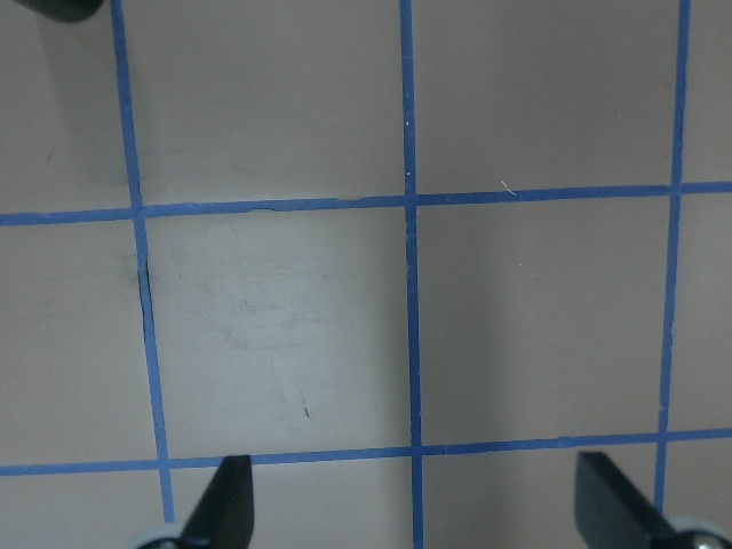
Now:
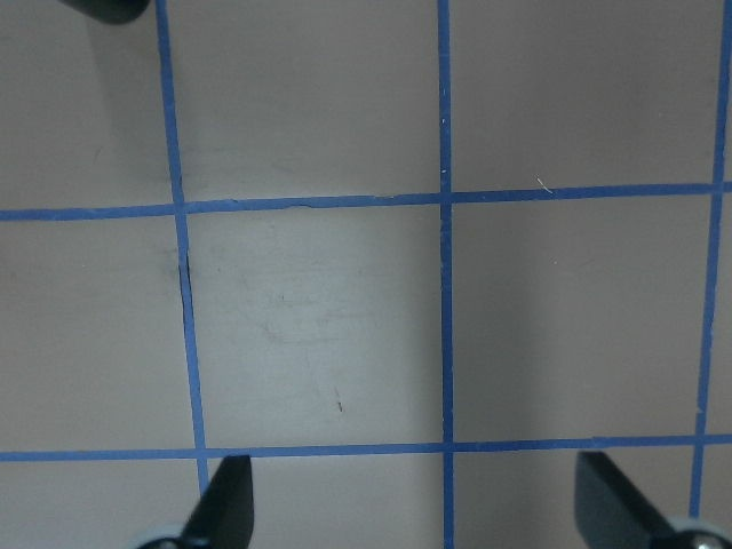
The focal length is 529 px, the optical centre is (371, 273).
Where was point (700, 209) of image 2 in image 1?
[659, 211]
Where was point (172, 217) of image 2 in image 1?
[129, 222]
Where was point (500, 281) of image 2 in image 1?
[466, 284]
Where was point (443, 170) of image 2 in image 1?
[407, 173]
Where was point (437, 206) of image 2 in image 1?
[402, 209]
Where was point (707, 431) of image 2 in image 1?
[669, 429]
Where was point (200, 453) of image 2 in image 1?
[163, 464]
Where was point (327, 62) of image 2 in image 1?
[289, 63]
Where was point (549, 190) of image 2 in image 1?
[513, 192]
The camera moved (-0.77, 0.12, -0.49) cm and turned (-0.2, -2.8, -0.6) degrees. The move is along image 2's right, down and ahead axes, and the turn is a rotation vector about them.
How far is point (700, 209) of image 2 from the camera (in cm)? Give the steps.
Same point in image 1: (659, 211)
Lens distortion: small
Without the rotation = (659, 211) rotated by (0.2, 2.8, 0.6) degrees = (694, 211)
Parallax in x = 694 − 700 = -6 px, too small to triangulate
Depth by eye ≈ 47.3 cm
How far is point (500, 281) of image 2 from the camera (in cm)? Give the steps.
Same point in image 1: (466, 284)
Lens distortion: small
Without the rotation = (466, 284) rotated by (0.2, 2.8, 0.6) degrees = (493, 283)
Parallax in x = 493 − 500 = -7 px, too small to triangulate
Depth by eye ≈ 48.7 cm
